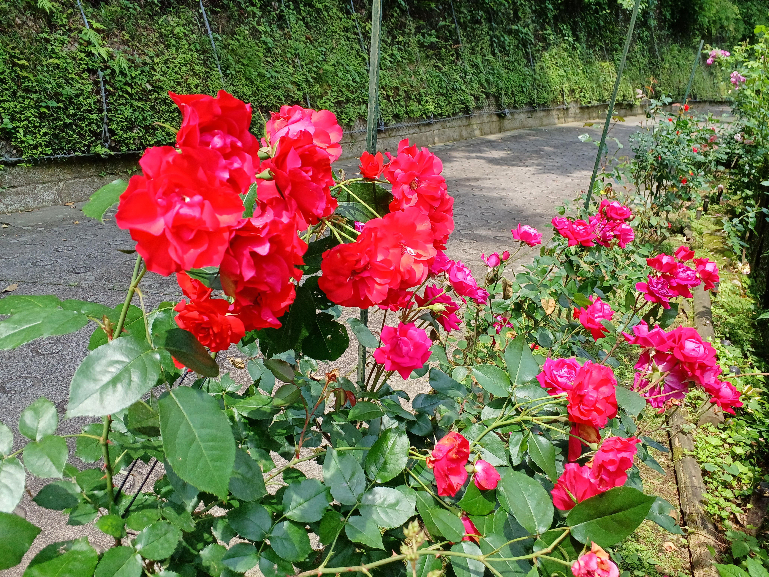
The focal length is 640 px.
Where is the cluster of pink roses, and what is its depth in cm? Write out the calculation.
Location: (678, 368)
Opposite edges: (623, 334), (741, 403)
Size in pixels = sqrt((741 - 623)^2 + (403 - 334)^2) = 137 px
Physical size: about 15.2 cm
Distance from the camera = focal length * physical size / size in pixels = 640 * 15.2 / 137 = 71.0 cm
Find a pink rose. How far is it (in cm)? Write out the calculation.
Location: (403, 348)
Opposite edges: (374, 359), (429, 339)
Size in pixels = sqrt((429 - 374)^2 + (359 - 339)^2) = 59 px
Physical size: about 5.5 cm
Distance from the camera = focal length * physical size / size in pixels = 640 * 5.5 / 59 = 59.7 cm
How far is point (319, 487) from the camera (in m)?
0.513
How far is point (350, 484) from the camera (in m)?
0.516
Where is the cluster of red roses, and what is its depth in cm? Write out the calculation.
Location: (212, 208)
Opposite edges: (194, 333), (281, 107)
Size in pixels = sqrt((281 - 194)^2 + (333 - 107)^2) = 242 px
Physical size: about 14.9 cm
Distance from the camera = focal length * physical size / size in pixels = 640 * 14.9 / 242 = 39.4 cm
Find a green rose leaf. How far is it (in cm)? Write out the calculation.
Location: (197, 438)
Opposite edges: (177, 389), (221, 495)
Size in pixels = sqrt((221 - 177)^2 + (495 - 389)^2) = 115 px
Physical size: about 6.9 cm
Distance from the camera = focal length * physical size / size in pixels = 640 * 6.9 / 115 = 38.4 cm
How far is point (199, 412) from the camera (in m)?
0.388
